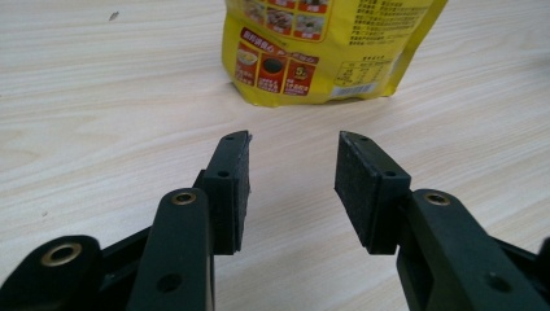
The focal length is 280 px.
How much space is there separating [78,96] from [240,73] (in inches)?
4.30

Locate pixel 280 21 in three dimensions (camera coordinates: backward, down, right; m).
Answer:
(-0.150, -0.072, 0.003)

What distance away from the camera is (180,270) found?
5.2 centimetres

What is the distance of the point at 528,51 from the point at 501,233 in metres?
0.252

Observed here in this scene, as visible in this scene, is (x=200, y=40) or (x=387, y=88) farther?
(x=200, y=40)

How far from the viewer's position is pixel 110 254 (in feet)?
0.211

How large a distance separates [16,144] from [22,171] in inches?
0.84

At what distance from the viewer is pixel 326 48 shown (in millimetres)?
160

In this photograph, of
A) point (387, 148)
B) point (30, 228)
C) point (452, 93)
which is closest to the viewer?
point (30, 228)

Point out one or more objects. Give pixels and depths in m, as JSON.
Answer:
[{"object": "pouch", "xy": [328, 49], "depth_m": 0.161}]

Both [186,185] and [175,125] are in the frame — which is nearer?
[186,185]

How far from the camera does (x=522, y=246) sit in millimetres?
160

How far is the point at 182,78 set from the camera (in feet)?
0.685

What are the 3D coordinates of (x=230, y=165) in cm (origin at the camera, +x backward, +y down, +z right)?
(-8.5, 0.3, -1.4)

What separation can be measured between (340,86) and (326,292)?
125 mm

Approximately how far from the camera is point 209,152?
0.566 feet

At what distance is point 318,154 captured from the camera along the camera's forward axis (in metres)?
0.182

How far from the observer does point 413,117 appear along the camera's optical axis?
0.705 feet
